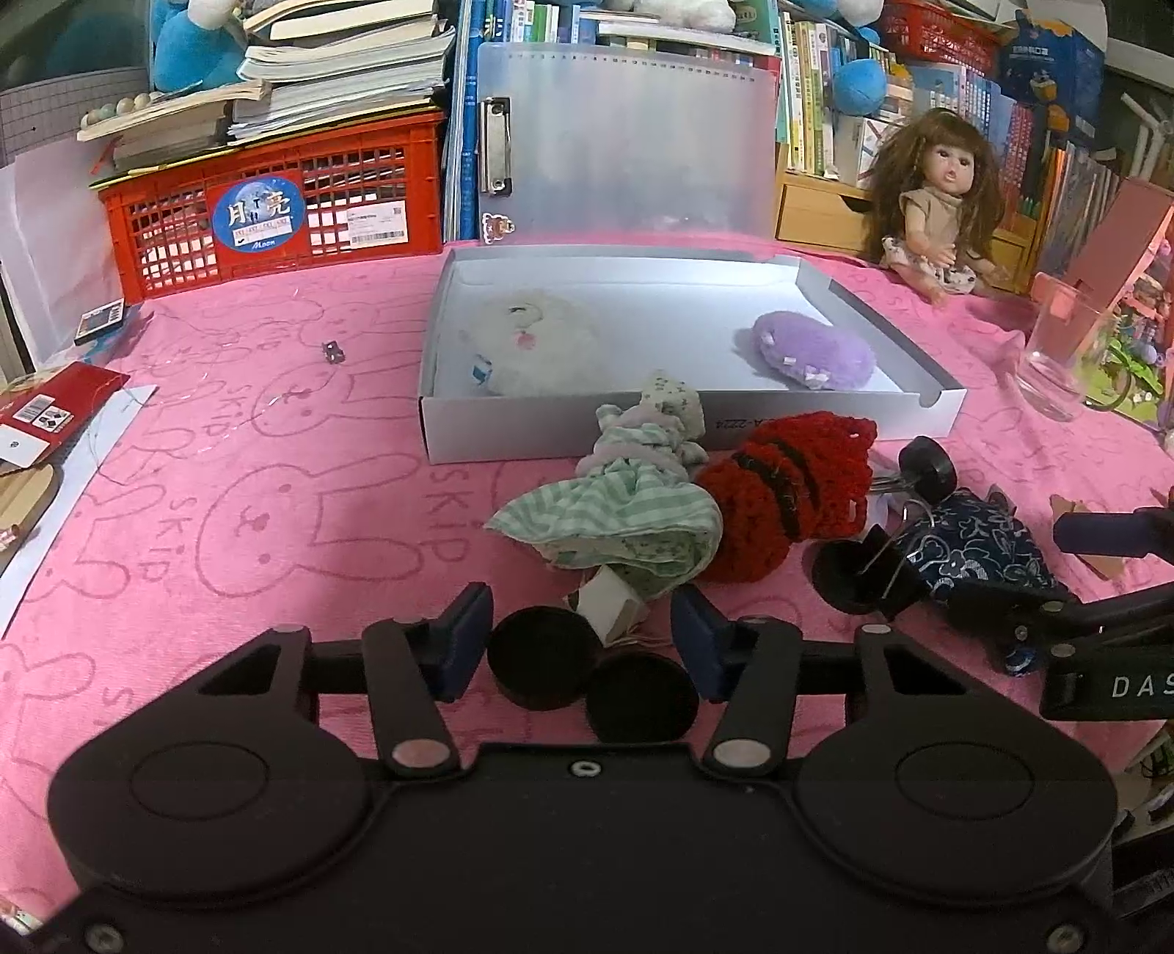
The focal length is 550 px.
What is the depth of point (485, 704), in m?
0.155
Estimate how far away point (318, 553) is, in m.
0.197
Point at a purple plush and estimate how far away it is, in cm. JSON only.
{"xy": [805, 349], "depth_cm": 29.3}
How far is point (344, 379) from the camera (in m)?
0.300
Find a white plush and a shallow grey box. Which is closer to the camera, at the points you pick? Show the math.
White plush: pixel (536, 346), depth ≈ 25.9 cm
Shallow grey box: pixel (674, 310), depth ≈ 38.5 cm
Comparison: 25.9 < 38.5
Closer to the camera: white plush
